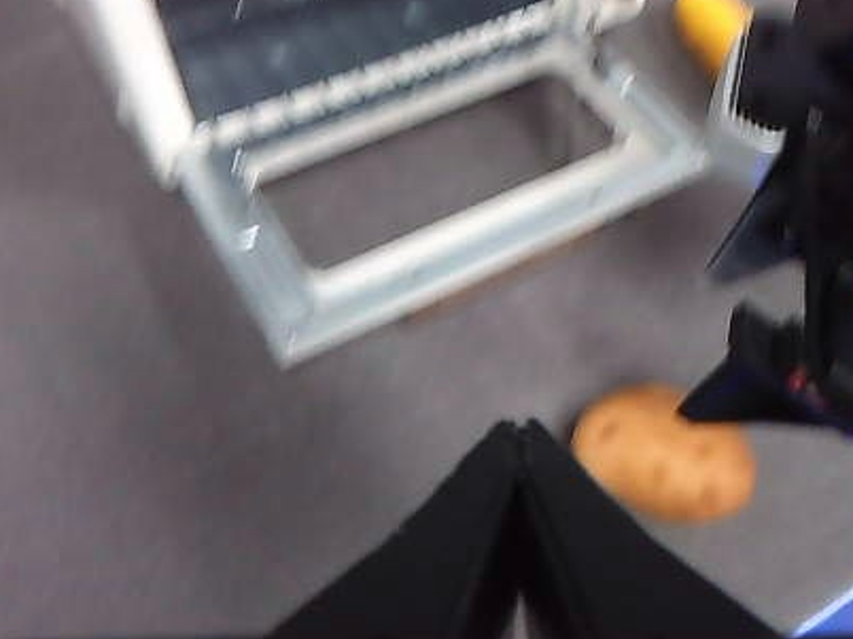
Which way should I jog the tool to line it up with the potato at pixel (665, 455), left or right?
right
